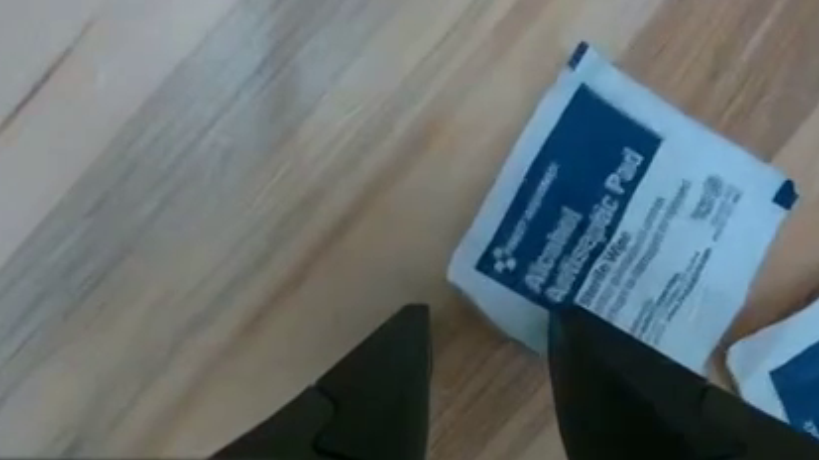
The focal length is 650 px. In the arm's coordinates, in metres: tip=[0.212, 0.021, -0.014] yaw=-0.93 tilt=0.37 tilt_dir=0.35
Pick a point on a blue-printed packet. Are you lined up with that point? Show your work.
Blue-printed packet: at (639, 229)
Going straight down, the gripper lands at: (492, 334)
Gap right in the image ≈ 0.026 m
Gap up in the image ≈ 0.018 m
Image right, in the arm's axes = (cos(yaw), sin(yaw)) = (cos(-0.93), sin(-0.93)) = (0.598, -0.802)
Image up, in the arm's axes = (-sin(yaw), cos(yaw)) = (0.802, 0.598)
Move = gap right × image right + gap up × image up = 0.026 × (0.598, -0.802) + 0.018 × (0.802, 0.598) = (0.030, -0.010) m
Target = tip + move = (0.212, 0.021) + (0.030, -0.010) = (0.242, 0.011) m
Length of the move = √(0.030² + (-0.010)²) = 0.032 m
Lined up (within 0.02 m)? 0.032 ≥ 0.02, so no
